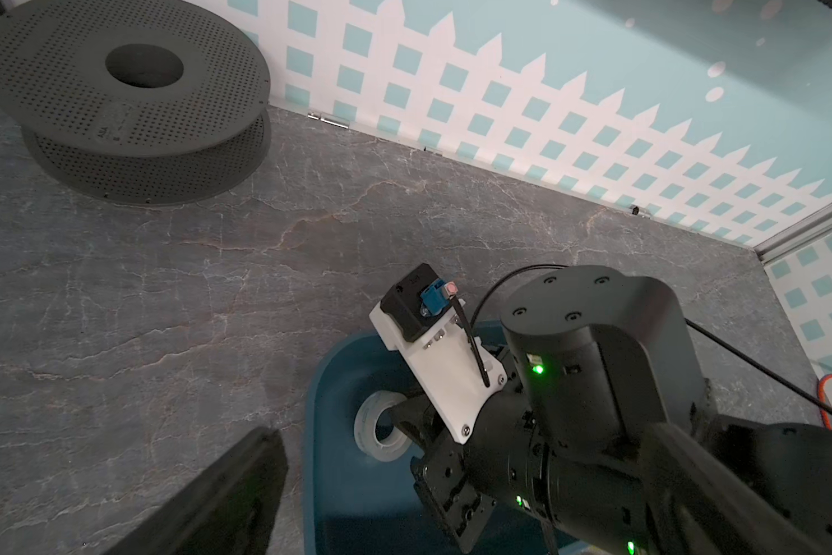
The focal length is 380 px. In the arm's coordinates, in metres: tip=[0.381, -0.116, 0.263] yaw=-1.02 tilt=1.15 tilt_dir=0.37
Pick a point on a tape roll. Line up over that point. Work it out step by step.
Tape roll: at (387, 449)
Going straight down, the gripper lands at: (333, 510)
Gap right in the picture ~ 0.033 m
Gap up in the picture ~ 0.037 m
Picture right, in the arm's axes = (cos(yaw), sin(yaw)) = (cos(-1.02), sin(-1.02)) = (0.523, -0.852)
Picture up, in the arm's axes = (-sin(yaw), cos(yaw)) = (0.852, 0.523)
Move = gap right * picture right + gap up * picture up = 0.033 * (0.523, -0.852) + 0.037 * (0.852, 0.523) = (0.049, -0.009) m
Target = tip + move = (0.381, -0.116) + (0.049, -0.009) = (0.430, -0.125) m
Length of the move = sqrt(0.049**2 + (-0.009)**2) = 0.050 m
Already lined up (within 0.02 m)? 0.050 >= 0.02, so no
